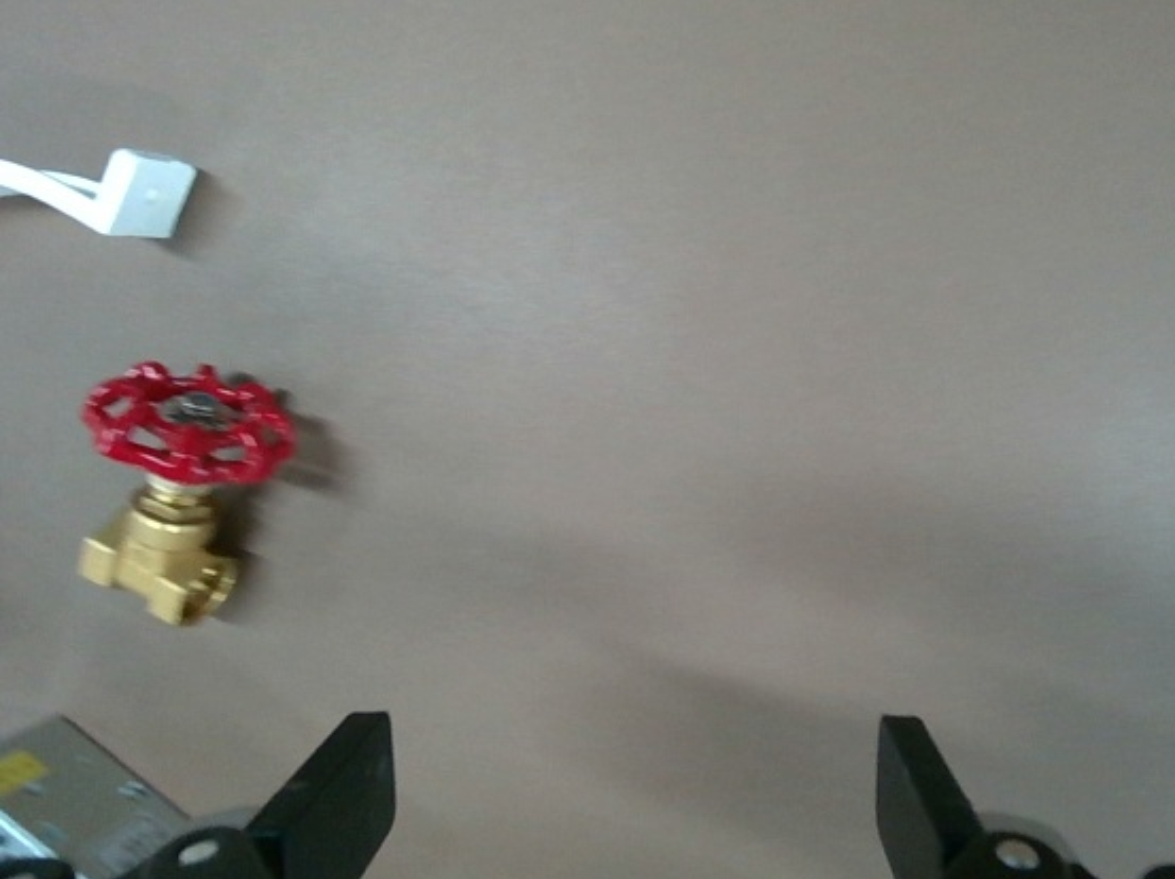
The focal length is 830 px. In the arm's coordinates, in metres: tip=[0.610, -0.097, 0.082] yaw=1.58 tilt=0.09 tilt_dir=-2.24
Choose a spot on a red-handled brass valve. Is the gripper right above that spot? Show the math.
Red-handled brass valve: at (200, 434)
Where the gripper would land: (674, 643)
Gap right in the picture ≈ -0.122 m
Gap up in the picture ≈ 0.067 m
Picture right, in the arm's axes = (cos(yaw), sin(yaw)) = (cos(1.58), sin(1.58)) = (-0.009, 1.000)
Picture up, in the arm's axes = (-sin(yaw), cos(yaw)) = (-1.000, -0.009)
Move = gap right × picture right + gap up × picture up = -0.122 × (-0.009, 1.000) + 0.067 × (-1.000, -0.009) = (-0.066, -0.123) m
Goal = tip + move = (0.610, -0.097) + (-0.066, -0.123) = (0.544, -0.220) m
Distance to move = √((-0.066)² + (-0.123)²) = 0.140 m
Lined up (within 0.02 m)? 0.140 ≥ 0.02, so no
